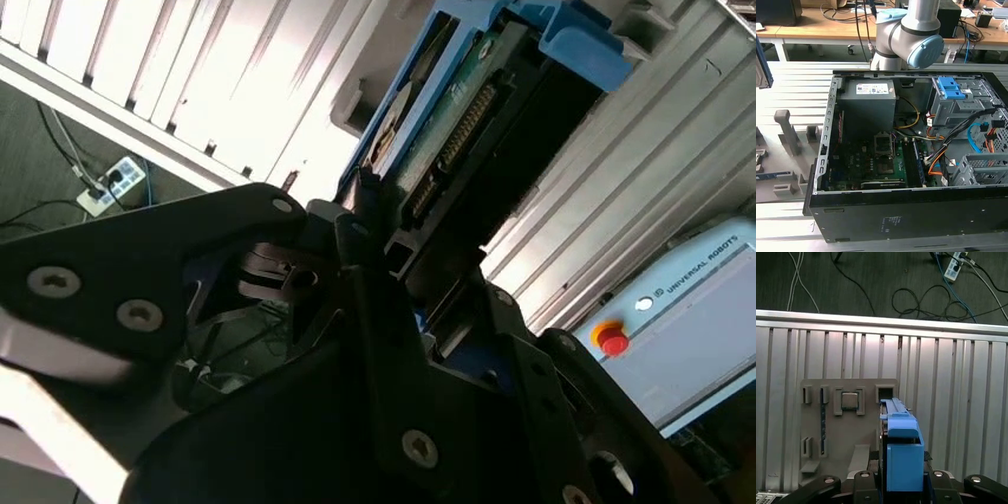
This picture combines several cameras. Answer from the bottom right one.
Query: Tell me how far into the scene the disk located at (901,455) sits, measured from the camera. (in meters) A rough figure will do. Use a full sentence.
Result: Relative to the camera, the disk located at (901,455) sits at a depth of 0.11 meters.
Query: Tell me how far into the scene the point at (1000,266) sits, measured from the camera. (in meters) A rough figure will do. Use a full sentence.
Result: Relative to the camera, the point at (1000,266) sits at a depth of 1.31 meters.
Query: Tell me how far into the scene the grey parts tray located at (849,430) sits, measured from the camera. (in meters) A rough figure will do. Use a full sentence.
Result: Relative to the camera, the grey parts tray located at (849,430) sits at a depth of 0.44 meters.
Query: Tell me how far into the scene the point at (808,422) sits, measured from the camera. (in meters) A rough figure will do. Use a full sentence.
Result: Relative to the camera, the point at (808,422) sits at a depth of 0.44 meters.
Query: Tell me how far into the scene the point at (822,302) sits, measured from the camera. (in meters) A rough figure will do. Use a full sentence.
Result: Relative to the camera, the point at (822,302) sits at a depth of 1.29 meters.
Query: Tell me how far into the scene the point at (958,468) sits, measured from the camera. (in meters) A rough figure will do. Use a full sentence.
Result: Relative to the camera, the point at (958,468) sits at a depth of 0.45 meters.
